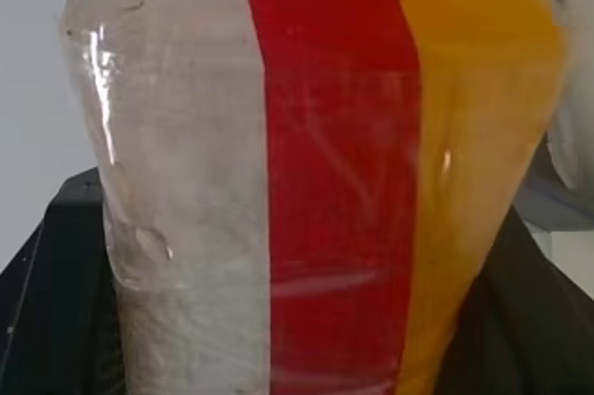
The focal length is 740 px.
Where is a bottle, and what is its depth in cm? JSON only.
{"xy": [291, 127], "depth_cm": 5.7}
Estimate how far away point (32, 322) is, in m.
0.063
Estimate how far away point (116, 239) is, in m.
0.068
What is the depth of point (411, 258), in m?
0.062
